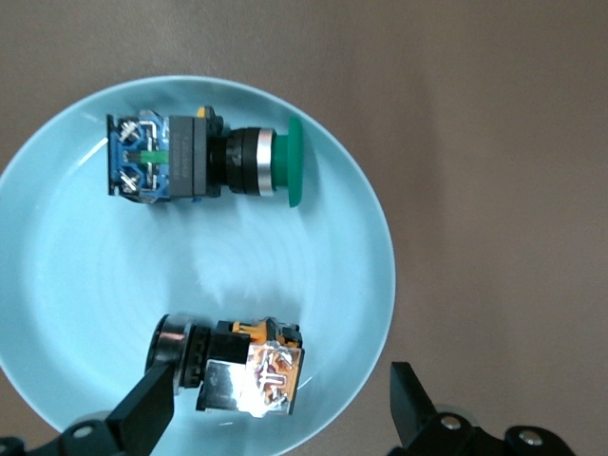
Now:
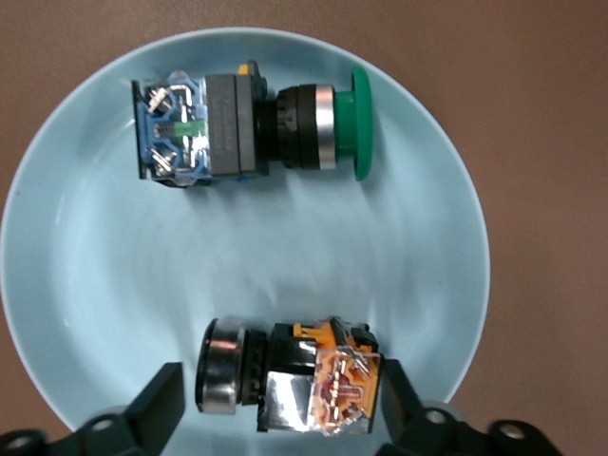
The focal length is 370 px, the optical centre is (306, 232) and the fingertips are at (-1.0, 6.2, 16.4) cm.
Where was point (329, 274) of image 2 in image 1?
[268, 281]
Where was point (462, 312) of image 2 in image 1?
[374, 317]
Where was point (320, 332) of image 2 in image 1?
[256, 330]
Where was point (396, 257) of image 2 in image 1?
[325, 270]
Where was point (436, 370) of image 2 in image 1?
[352, 364]
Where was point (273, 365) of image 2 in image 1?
[212, 355]
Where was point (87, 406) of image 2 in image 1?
[50, 389]
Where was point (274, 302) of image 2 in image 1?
[220, 302]
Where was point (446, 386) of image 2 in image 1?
[358, 377]
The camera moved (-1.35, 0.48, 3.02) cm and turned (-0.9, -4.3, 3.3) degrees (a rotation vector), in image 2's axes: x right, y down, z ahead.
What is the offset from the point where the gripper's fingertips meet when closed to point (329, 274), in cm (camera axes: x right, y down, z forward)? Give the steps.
In image 1: (268, 281)
Lens distortion: small
Without the rotation = (268, 281) rotated by (0.9, 4.3, -3.3) degrees = (299, 276)
Parallax in x = 299 - 329 = -30 px
Pixels from centre = 299 - 306 = -7 px
Depth = (focal length · move right - pixels from centre · move ahead) / parallax = (370 · (-1.35) - (-7) · 3.02) / (-30) = (-499.5 - (-21.14)) / (-30) = -478.36 / (-30) = 15.9 cm
Right of the camera = (x - centre x) · depth / focal length = (329 - 306) · 15.9 / 370 = 1.0 cm
Down from the camera = (y - centre y) · depth / focal length = (274 - 232) · 15.9 / 370 = 1.8 cm
From the fingertips = (right, down, depth) - fingertips = (1.0, 1.8, 15.9) - (-1.0, 6.2, 16.4) = (2.0, -4.4, -0.5) cm
Would the fingertips close on that exact spot? no
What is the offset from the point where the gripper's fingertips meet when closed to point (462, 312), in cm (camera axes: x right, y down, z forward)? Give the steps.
In image 1: (374, 317)
Lens distortion: small
Without the rotation = (374, 317) rotated by (0.9, 4.3, -3.3) degrees = (408, 307)
Parallax in x = 408 - 462 = -54 px
Pixels from centre = 408 - 306 = 102 px
Depth = (focal length · move right - pixels from centre · move ahead) / parallax = (370 · (-1.35) - 102 · 3.02) / (-54) = (-499.5 - 308.04) / (-54) = -807.54 / (-54) = 15.0 cm
Right of the camera = (x - centre x) · depth / focal length = (462 - 306) · 15.0 / 370 = 6.3 cm
Down from the camera = (y - centre y) · depth / focal length = (312 - 232) · 15.0 / 370 = 3.2 cm
From the fingertips = (right, down, depth) - fingertips = (6.3, 3.2, 15.0) - (-1.0, 6.2, 16.4) = (7.3, -3.0, -1.4) cm
Would the fingertips close on that exact spot? no
